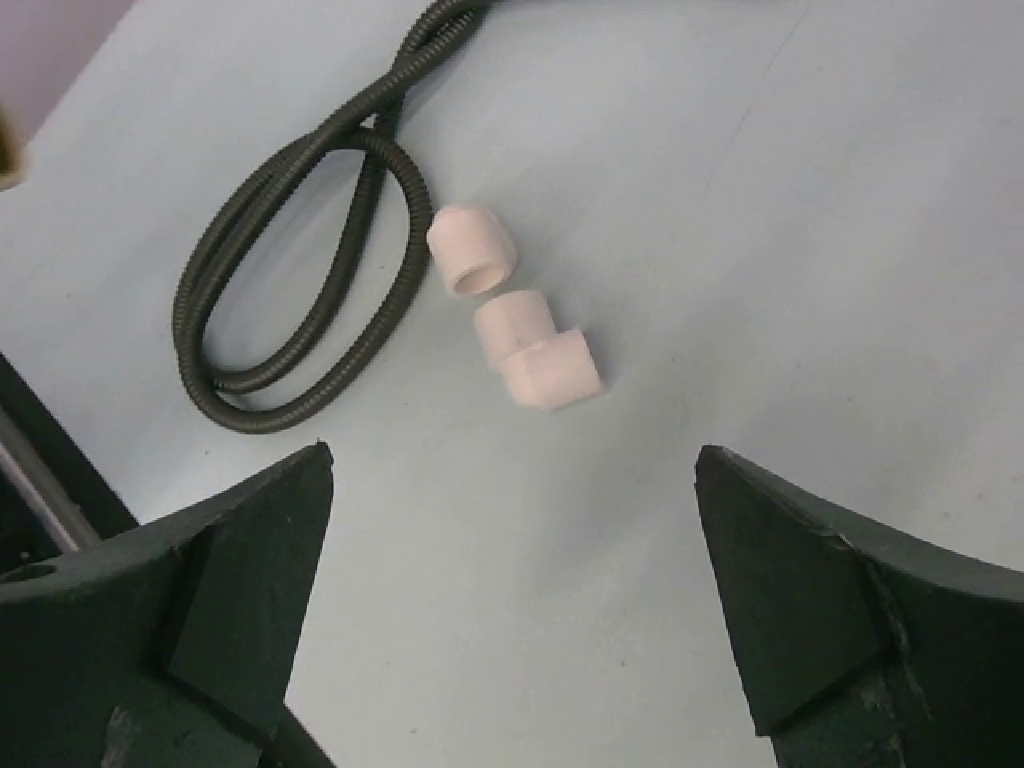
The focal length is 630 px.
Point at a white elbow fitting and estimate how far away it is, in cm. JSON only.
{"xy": [549, 368], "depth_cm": 29.5}
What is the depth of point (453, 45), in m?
0.36
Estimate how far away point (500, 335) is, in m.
0.30
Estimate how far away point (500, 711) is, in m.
0.30
